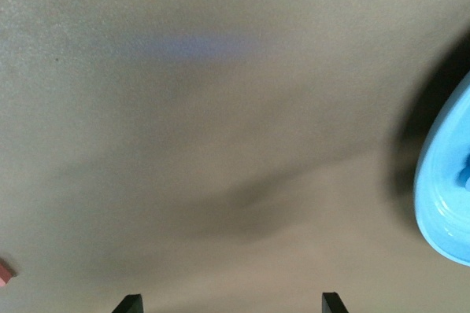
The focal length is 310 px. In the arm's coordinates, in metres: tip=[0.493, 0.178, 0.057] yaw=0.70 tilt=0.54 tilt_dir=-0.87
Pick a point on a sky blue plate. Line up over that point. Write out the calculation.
Sky blue plate: at (440, 209)
Going straight down, the gripper lands at: (236, 219)
Offset right in the picture ≈ 0.134 m
Offset up in the picture ≈ 0.014 m
Picture right, in the arm's axes = (cos(yaw), sin(yaw)) = (cos(0.70), sin(0.70)) = (0.765, 0.644)
Picture up, in the arm's axes = (-sin(yaw), cos(yaw)) = (-0.644, 0.765)
Move = offset right * picture right + offset up * picture up = 0.134 * (0.765, 0.644) + 0.014 * (-0.644, 0.765) = (0.093, 0.097) m
New position = tip + move = (0.493, 0.178) + (0.093, 0.097) = (0.586, 0.275) m
Distance to move = sqrt(0.093^2 + 0.097^2) = 0.134 m
Lined up already (within 0.02 m)? 0.134 >= 0.02, so no
